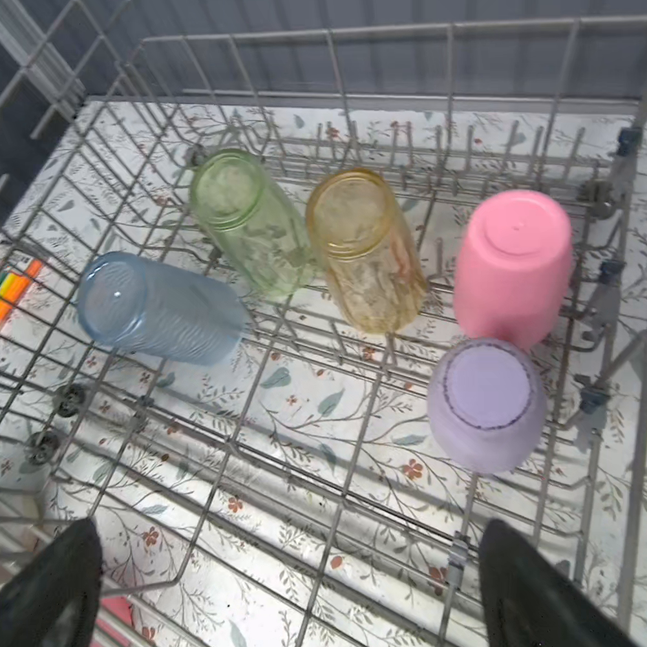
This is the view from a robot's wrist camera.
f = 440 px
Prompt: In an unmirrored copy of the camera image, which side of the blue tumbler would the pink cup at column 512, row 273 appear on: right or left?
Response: Right

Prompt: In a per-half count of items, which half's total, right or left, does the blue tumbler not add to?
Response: Right

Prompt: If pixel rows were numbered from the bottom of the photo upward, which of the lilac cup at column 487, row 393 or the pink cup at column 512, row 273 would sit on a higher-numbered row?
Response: The pink cup

